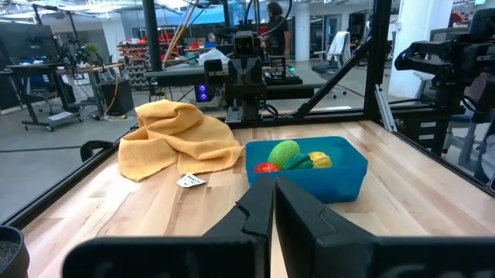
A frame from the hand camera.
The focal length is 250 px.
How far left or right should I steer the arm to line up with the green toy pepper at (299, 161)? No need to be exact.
That's 8 cm to the right.
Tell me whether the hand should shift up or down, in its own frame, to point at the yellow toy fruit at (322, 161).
In the tool frame, the vertical direction toward the yellow toy fruit at (322, 161) is down.
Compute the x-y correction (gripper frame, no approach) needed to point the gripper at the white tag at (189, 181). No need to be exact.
The sideways and vertical offset from the gripper's axis to the white tag at (189, 181) is 13 cm to the left and 19 cm down.
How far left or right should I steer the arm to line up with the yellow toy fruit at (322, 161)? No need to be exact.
That's 12 cm to the right.
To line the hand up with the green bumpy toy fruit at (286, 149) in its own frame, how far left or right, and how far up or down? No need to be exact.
It's 6 cm to the right and 11 cm down.
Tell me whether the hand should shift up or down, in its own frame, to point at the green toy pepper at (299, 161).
To aim directly at the green toy pepper at (299, 161), the end effector must shift, in its own frame, down.
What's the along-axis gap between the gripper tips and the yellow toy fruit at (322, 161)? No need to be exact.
About 33 cm.
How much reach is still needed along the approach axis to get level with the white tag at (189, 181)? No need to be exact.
Roughly 35 cm.
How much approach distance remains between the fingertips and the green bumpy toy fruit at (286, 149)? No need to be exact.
About 33 cm.
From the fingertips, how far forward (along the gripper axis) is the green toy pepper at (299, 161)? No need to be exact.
Estimated 30 cm.
